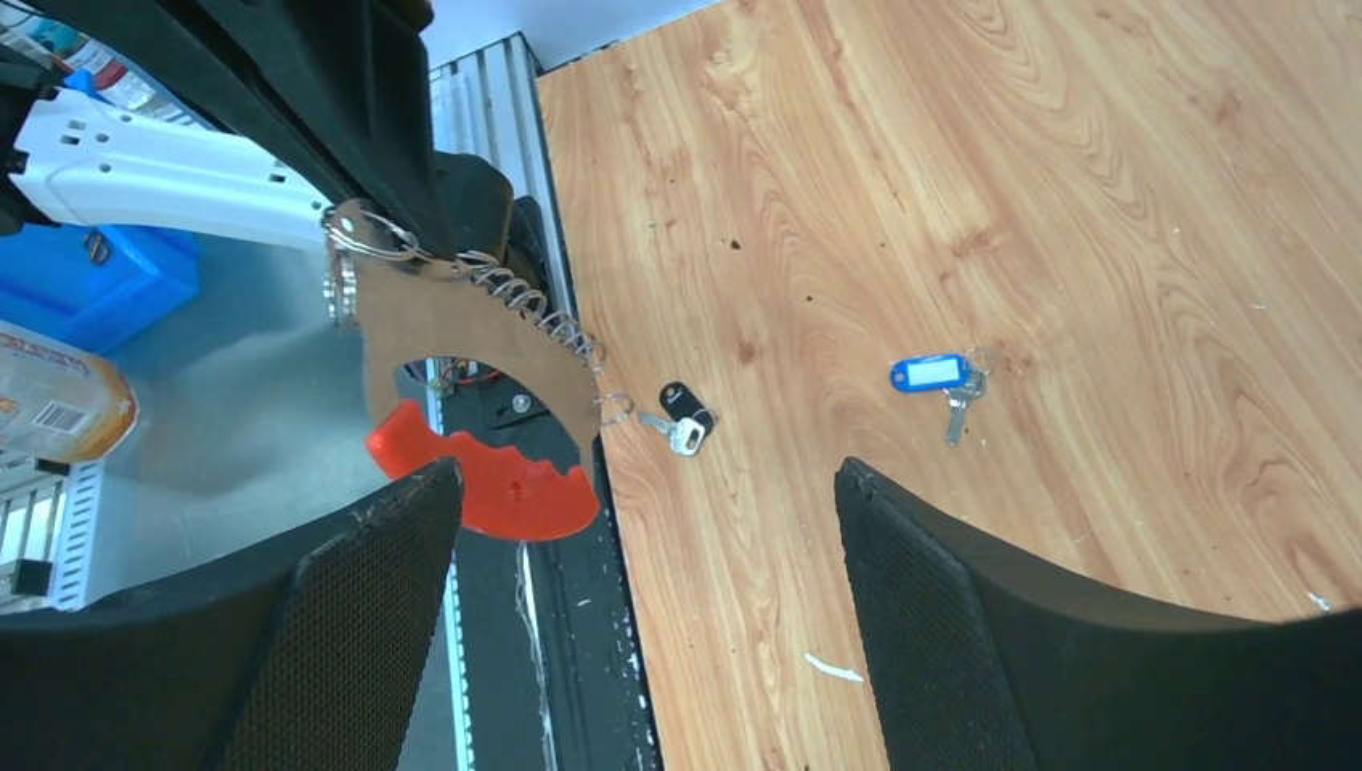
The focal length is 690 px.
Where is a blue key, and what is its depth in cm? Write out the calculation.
Position in the image: (924, 373)
Opposite edges: (890, 377), (970, 368)
Span in the image = sqrt((970 - 890)^2 + (377 - 368)^2) = 81 px
Physical span ≈ 4.8 cm
Depth = focal length * physical span / span in the image = 690 * 4.8 / 81 = 40.9 cm
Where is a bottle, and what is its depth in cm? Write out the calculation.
Position in the image: (68, 400)
Opposite edges: (69, 346), (69, 461)
Span in the image = 461 - 346 = 115 px
Physical span ≈ 10.0 cm
Depth = focal length * physical span / span in the image = 690 * 10.0 / 115 = 60.0 cm
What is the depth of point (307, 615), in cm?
8.5
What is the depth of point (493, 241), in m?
0.433
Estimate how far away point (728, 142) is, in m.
0.555
